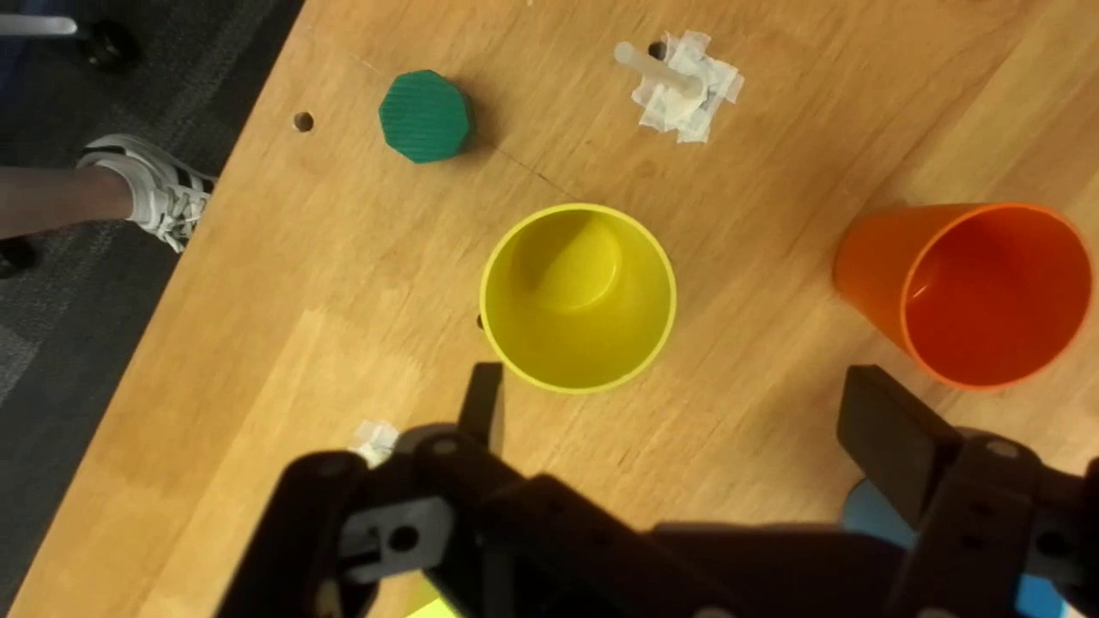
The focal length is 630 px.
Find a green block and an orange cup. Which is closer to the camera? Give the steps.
Green block: at (425, 112), depth ≈ 27.0 cm
Orange cup: at (963, 275), depth ≈ 31.4 cm
Compare the depths: 27.0 < 31.4
Answer: green block
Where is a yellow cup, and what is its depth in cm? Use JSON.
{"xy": [578, 284], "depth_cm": 33.0}
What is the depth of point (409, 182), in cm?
31.7
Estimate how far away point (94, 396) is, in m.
1.11
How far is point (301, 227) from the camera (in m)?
0.32
